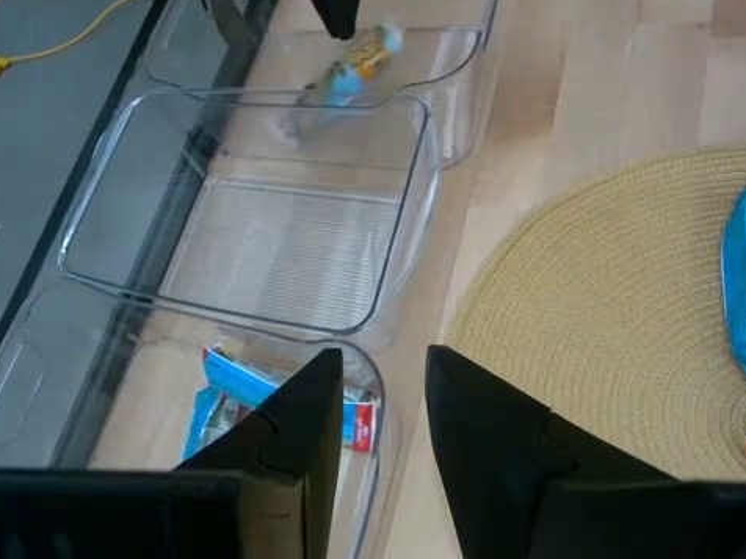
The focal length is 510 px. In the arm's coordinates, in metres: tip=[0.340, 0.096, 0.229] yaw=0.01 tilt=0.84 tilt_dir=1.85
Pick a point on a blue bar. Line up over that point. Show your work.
Blue bar: pixel (237, 379)
Going straight down, the gripper lands at: (448, 473)
Error right in the image ≈ -0.131 m
Error up in the image ≈ 0.060 m
Image right, in the arm's axes = (cos(yaw), sin(yaw)) = (cos(0.01), sin(0.01)) = (1.000, 0.010)
Image up, in the arm's axes = (-sin(yaw), cos(yaw)) = (-0.010, 1.000)
Move = error right · image right + error up · image up = -0.131 · (1.000, 0.010) + 0.060 · (-0.010, 1.000) = (-0.132, 0.059) m
Goal = tip + move = (0.340, 0.096) + (-0.132, 0.059) = (0.208, 0.155) m
Distance to move = √((-0.132)² + 0.059²) = 0.145 m
Lined up already (within 0.02 m)? 0.145 ≥ 0.02, so no
